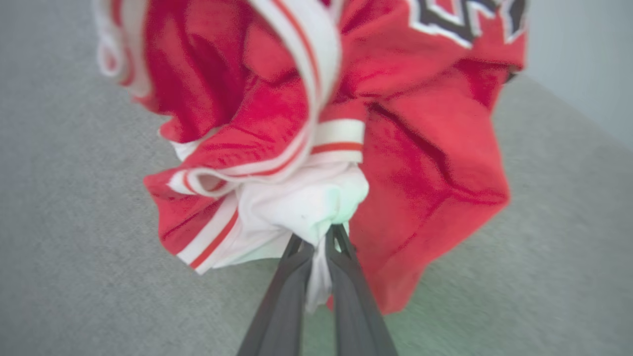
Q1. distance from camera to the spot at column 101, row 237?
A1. 150 mm

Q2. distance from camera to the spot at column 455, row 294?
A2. 144 mm

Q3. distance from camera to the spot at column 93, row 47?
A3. 203 mm

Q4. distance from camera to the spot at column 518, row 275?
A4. 149 mm

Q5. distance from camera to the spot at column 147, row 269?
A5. 143 mm

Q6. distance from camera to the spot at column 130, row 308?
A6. 138 mm

